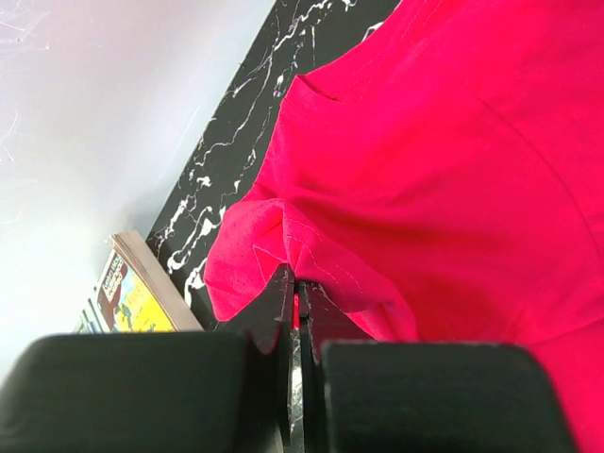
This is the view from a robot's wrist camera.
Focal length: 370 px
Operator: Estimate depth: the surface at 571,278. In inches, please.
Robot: 7.0 inches.
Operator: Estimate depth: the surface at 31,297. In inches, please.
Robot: 19.4 inches.
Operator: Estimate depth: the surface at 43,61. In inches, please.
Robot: 11.5 inches.
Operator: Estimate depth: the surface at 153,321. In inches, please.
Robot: 15.9 inches.
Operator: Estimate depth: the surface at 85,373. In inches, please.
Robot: 1.3 inches.
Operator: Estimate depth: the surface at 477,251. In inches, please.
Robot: 7.9 inches.
